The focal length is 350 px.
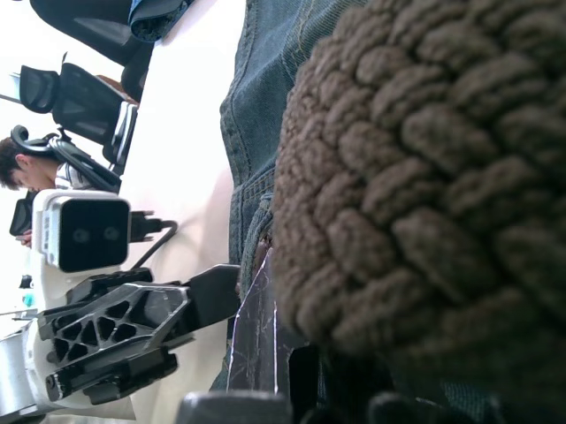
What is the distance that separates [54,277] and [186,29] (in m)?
0.402

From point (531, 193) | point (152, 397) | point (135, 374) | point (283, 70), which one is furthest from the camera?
point (152, 397)

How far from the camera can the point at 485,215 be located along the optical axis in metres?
0.055

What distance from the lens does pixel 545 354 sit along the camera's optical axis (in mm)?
53

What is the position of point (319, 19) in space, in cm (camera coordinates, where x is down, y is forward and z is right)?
(-9.6, 17.5, 1.9)

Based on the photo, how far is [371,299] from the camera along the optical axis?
0.201 ft

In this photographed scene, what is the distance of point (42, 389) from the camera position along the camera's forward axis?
166 millimetres

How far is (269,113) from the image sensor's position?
199 millimetres

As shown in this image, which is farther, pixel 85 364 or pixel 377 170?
pixel 85 364

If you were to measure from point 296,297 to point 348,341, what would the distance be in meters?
0.014

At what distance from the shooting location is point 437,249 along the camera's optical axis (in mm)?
57

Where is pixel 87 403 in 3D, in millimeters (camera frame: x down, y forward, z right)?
(91, 161, -91)

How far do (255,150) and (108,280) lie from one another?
0.107 metres

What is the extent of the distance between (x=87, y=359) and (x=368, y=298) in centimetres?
13.7

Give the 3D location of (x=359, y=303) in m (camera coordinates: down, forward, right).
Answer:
(0.017, 0.063, 0.014)

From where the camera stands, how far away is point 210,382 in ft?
0.698

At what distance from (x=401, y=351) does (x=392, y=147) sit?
0.121 ft

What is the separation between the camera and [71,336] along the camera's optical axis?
15.5 centimetres

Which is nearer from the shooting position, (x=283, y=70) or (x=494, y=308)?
(x=494, y=308)

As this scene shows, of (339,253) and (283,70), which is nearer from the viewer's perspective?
(339,253)

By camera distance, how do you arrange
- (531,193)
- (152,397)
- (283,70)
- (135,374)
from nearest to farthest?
(531,193) < (135,374) < (283,70) < (152,397)

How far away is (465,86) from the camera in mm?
57

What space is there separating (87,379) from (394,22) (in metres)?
0.172
